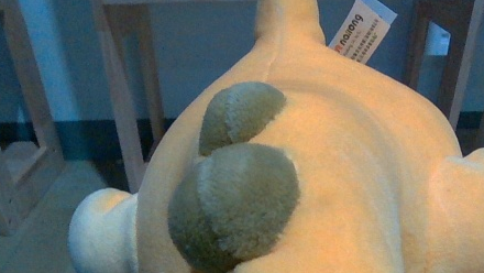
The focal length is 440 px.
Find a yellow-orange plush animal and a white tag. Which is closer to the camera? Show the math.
Yellow-orange plush animal: pixel (353, 240), depth ~ 7.4 cm
White tag: pixel (363, 29), depth ~ 20.1 cm
Compare the depths: 7.4 < 20.1
Closer to the camera: yellow-orange plush animal
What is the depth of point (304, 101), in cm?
9.5
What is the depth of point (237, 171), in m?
0.070
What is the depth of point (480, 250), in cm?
12.4
